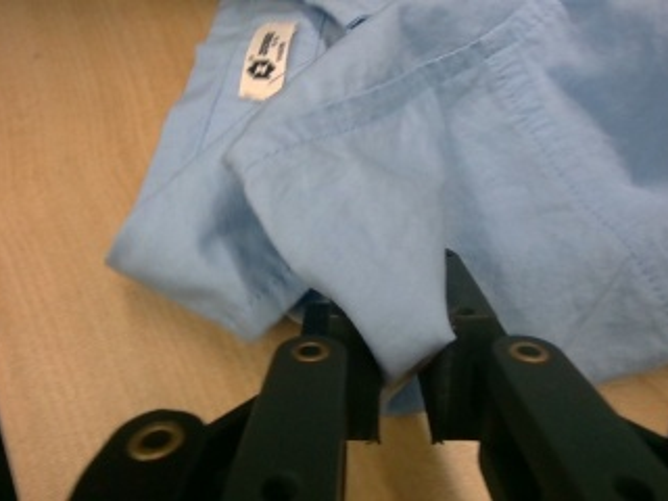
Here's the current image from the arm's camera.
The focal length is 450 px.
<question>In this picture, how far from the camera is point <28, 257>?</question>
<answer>12.6 centimetres</answer>
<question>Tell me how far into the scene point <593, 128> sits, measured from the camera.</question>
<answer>11.4 centimetres</answer>
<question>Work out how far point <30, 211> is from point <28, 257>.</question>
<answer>1.4 centimetres</answer>
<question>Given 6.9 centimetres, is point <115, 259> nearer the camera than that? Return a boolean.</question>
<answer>false</answer>
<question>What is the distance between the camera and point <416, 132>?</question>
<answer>10.6 centimetres</answer>
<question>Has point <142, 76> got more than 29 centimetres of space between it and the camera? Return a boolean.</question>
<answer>false</answer>
